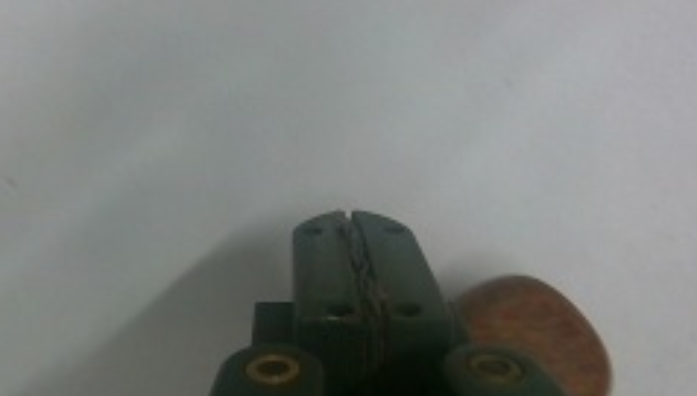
What's the distance to the spot at pixel (x=89, y=271) from the camera position?
[1] 192 millimetres
[2] 64 millimetres
[3] 111 millimetres
[4] 37 millimetres
3
I want to know how far the spot at pixel (x=423, y=110) is from the camera.
[1] 21 millimetres
[2] 39 millimetres
[3] 131 millimetres
[4] 71 millimetres
3
what is distance between the spot at pixel (x=554, y=247) and the spot at pixel (x=581, y=379)
[1] 75 millimetres
[2] 37 millimetres
[3] 52 millimetres
2
Please determine how far apart the spot at pixel (x=423, y=110) and the spot at pixel (x=528, y=42) are.
[1] 44 millimetres
[2] 28 millimetres
2
Say the depth of the spot at pixel (x=405, y=309).
[1] 78 millimetres
[2] 37 millimetres
1
Tell me how far into the scene the spot at pixel (x=528, y=42) sits, measured from the camera.
[1] 198 millimetres
[2] 139 millimetres
[3] 98 millimetres
[4] 281 millimetres
2
Say the depth of the spot at pixel (x=581, y=379).
[1] 96 millimetres
[2] 59 millimetres
1
depth of the spot at pixel (x=554, y=247)
[1] 128 millimetres
[2] 47 millimetres
[3] 78 millimetres
1
